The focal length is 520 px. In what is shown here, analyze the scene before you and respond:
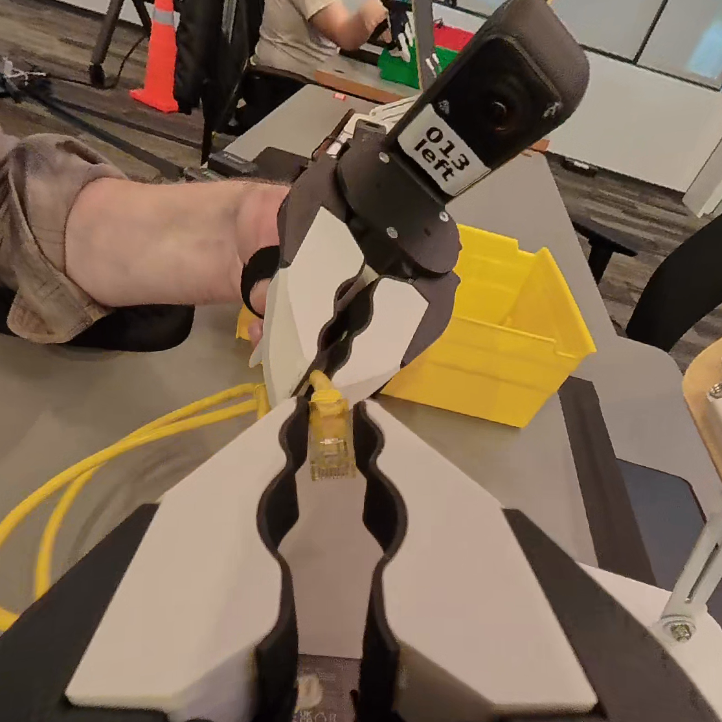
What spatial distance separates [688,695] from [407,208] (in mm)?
233

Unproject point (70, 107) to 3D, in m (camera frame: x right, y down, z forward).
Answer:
(-1.656, -1.374, 3.161)

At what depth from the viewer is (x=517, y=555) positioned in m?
0.082

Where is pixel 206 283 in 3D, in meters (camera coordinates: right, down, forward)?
(-0.116, -0.052, 0.393)

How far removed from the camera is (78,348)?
442 millimetres

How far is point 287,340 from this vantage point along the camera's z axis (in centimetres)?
19.7

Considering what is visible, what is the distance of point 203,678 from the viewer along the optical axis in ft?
0.191

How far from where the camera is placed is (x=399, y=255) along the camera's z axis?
0.830 feet

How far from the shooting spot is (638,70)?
468.0 cm

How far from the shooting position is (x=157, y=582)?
0.236 feet

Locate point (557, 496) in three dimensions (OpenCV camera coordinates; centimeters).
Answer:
(16.7, 12.1, 44.6)

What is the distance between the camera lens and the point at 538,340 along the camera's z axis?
0.443 meters

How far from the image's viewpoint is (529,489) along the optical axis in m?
0.445
